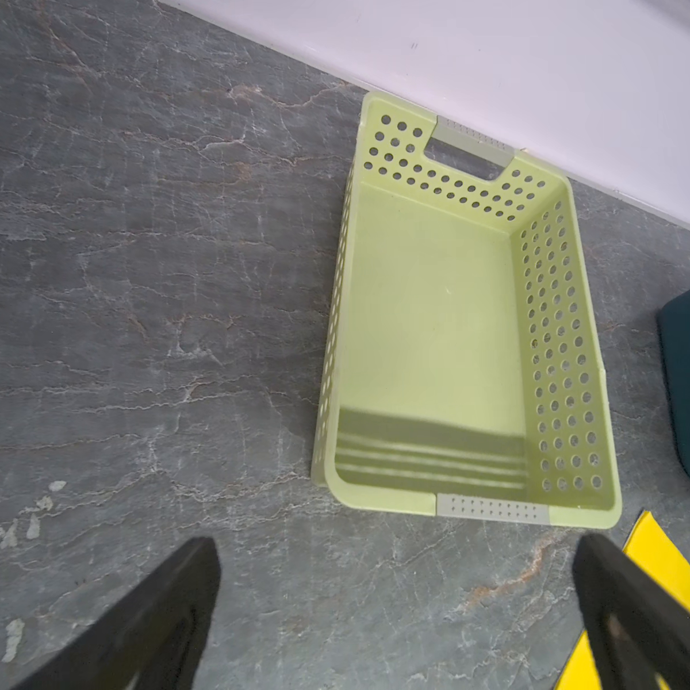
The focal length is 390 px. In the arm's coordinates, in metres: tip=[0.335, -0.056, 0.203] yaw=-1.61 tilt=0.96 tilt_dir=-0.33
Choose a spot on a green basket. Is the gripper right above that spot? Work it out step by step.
Green basket: at (464, 425)
Where the gripper would land: (274, 547)
Offset right in the image ≈ 0.149 m
Offset up in the image ≈ 0.085 m
Image right, in the arm's axes = (cos(yaw), sin(yaw)) = (cos(-1.61), sin(-1.61)) = (-0.039, -0.999)
Image up, in the arm's axes = (-sin(yaw), cos(yaw)) = (0.999, -0.039)
Move = offset right × image right + offset up × image up = 0.149 × (-0.039, -0.999) + 0.085 × (0.999, -0.039) = (0.079, -0.152) m
Goal = tip + move = (0.335, -0.056) + (0.079, -0.152) = (0.414, -0.208) m
Distance to move = √(0.079² + (-0.152)²) = 0.171 m
Lined up (within 0.02 m)? 0.171 ≥ 0.02, so no
